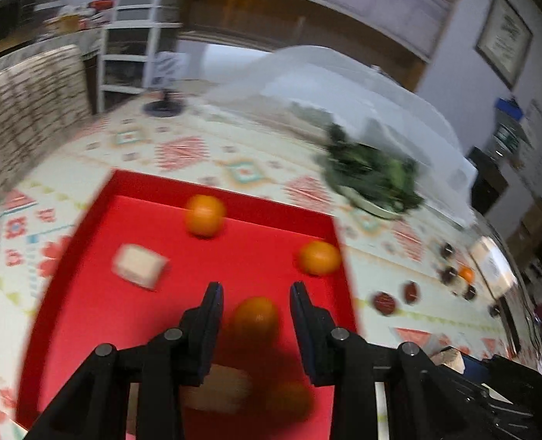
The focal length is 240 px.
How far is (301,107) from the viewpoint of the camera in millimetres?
461

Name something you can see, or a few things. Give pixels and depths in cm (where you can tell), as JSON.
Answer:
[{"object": "red tray", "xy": [65, 312], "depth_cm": 11.9}, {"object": "orange tangerine", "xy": [256, 318]}, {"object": "pale chunk", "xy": [140, 266], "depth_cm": 14.7}]

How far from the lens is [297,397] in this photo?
11.8 cm

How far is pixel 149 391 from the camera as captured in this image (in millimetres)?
44

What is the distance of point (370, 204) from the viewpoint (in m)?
0.332

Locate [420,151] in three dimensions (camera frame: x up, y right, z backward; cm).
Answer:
(16.6, 36.2, -47.5)

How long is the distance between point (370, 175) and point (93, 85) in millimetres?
1587

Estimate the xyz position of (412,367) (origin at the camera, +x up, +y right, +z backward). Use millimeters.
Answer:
(-48, 48, -58)

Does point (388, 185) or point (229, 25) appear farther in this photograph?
point (229, 25)

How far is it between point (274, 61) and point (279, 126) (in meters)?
0.139

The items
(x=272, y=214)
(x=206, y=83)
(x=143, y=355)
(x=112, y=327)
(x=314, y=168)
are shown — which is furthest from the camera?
(x=206, y=83)

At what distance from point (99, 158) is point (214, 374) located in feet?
0.947

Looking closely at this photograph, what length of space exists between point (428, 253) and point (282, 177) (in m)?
0.279

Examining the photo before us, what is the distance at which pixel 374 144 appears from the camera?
17.79 inches

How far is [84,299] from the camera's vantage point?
0.133 m

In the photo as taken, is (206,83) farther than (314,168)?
Yes

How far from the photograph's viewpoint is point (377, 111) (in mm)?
491

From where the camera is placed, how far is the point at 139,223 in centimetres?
20.0
